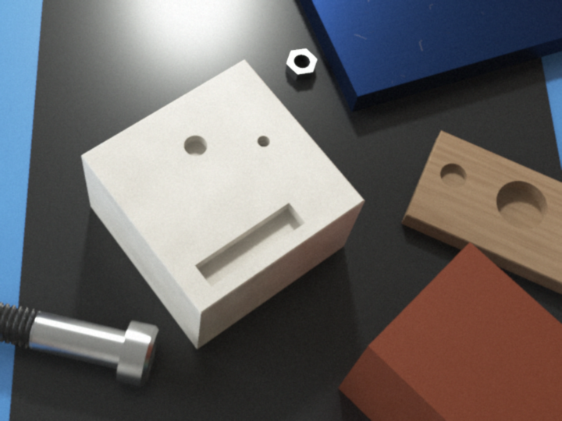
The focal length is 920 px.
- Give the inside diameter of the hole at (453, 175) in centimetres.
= 1.2
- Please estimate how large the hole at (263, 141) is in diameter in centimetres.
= 0.5
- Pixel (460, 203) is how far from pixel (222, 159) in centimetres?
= 11.6
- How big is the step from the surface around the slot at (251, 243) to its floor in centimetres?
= 0.6
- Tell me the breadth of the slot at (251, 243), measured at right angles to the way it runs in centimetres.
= 1.1
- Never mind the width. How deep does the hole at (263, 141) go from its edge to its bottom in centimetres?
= 0.8
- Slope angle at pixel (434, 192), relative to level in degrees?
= 0
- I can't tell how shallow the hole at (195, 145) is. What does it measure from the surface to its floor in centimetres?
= 0.5
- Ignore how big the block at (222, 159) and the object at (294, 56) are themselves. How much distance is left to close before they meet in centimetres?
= 3.5
